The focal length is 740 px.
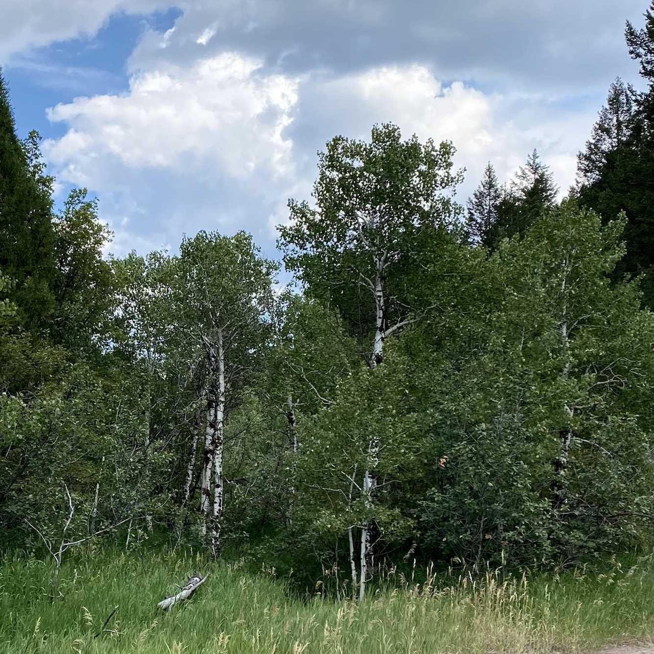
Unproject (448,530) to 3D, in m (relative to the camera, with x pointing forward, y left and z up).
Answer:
(12.19, -2.06, -3.45)

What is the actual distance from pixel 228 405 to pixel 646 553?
12538mm

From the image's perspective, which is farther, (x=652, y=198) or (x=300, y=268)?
(x=652, y=198)

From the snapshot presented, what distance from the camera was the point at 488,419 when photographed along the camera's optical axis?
12.5m

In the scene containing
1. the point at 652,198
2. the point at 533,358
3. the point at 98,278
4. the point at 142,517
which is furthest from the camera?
the point at 652,198

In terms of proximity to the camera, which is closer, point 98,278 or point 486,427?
point 486,427

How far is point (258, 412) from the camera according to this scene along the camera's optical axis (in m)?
21.2

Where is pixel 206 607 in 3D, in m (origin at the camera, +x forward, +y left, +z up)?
(8.92, 1.51, -3.51)

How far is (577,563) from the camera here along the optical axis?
38.4 ft

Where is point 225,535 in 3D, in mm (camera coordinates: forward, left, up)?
(17284, 2441, -5002)

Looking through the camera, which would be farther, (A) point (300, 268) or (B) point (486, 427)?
(A) point (300, 268)

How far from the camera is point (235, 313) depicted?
18.2 metres

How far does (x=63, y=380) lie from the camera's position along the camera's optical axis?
1592cm

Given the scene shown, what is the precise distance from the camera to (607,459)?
12570 mm

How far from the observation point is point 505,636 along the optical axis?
25.2 feet

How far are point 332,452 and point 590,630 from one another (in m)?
5.92

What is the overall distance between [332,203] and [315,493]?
6.53 meters

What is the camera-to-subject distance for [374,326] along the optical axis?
18.9 meters

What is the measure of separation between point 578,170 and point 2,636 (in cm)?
5325

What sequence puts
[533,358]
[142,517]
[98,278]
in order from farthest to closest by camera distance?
[98,278], [142,517], [533,358]

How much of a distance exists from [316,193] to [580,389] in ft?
23.7

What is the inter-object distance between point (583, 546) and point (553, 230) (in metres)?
6.97

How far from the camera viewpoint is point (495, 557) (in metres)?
11.6
